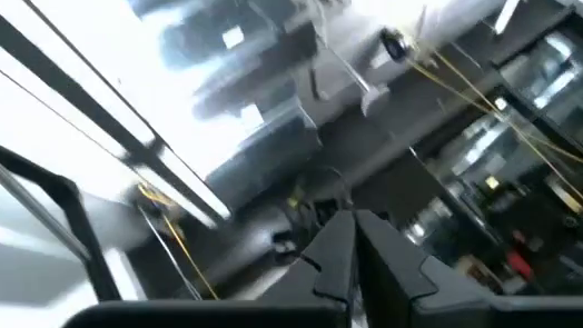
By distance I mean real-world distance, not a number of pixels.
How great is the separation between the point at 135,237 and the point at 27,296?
112.4 centimetres

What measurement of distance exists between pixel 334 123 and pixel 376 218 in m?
3.97

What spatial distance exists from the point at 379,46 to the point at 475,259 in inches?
84.12

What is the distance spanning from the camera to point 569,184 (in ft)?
7.50

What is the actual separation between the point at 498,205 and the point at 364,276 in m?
2.52

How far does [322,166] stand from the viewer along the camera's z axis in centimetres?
383.6

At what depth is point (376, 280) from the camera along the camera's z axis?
0.08 m

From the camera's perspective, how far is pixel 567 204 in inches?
86.77

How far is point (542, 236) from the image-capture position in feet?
6.89

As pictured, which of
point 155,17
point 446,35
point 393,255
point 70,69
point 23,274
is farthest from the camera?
point 446,35

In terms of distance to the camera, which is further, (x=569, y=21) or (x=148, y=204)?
(x=569, y=21)

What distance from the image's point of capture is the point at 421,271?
0.07 meters

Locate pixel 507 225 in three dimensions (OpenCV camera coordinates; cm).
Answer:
(136.4, 38.6, 216.3)

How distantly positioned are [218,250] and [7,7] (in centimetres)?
289.4

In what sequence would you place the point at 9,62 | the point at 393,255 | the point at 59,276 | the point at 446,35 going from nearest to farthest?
the point at 393,255 < the point at 9,62 < the point at 59,276 < the point at 446,35

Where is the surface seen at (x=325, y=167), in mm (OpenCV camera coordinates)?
(368, 34, 3828)

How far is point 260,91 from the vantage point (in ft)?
9.51

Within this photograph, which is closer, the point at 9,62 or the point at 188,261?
the point at 9,62

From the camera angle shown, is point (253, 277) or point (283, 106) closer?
point (283, 106)

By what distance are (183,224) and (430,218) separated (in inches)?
99.45

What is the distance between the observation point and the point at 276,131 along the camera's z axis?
3267 millimetres

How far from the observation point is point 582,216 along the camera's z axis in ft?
7.02

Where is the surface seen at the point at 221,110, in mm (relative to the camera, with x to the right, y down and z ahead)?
(-522, -408, 2810)
